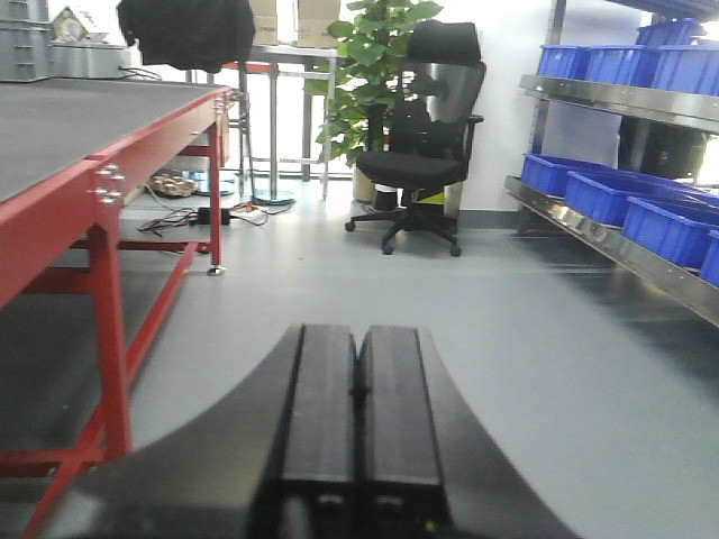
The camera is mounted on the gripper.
The surface at 169,108 lies at roughly 169 centimeters from the camera.
The surface at 433,517 lies at roughly 7 centimeters from the camera.
The surface at 293,429 lies at roughly 9 centimeters from the camera.
The surface at 409,45 lies at roughly 301 centimeters from the camera.
The surface at 44,407 lies at roughly 151 centimeters from the camera.
